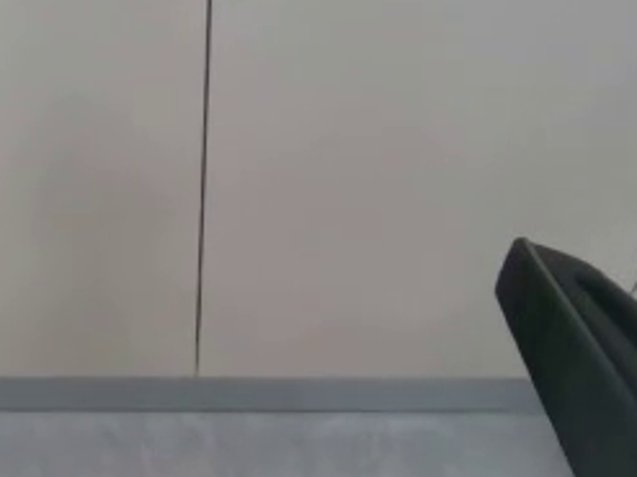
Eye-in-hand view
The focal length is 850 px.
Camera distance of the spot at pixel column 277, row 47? 64.5 centimeters
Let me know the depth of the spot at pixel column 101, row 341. 79.9 centimeters
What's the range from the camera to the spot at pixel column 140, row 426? 92.6 centimeters
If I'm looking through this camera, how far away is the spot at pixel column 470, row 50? 67.4 centimeters
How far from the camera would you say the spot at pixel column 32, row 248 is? 71.5 centimeters
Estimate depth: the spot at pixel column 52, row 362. 80.4 centimeters
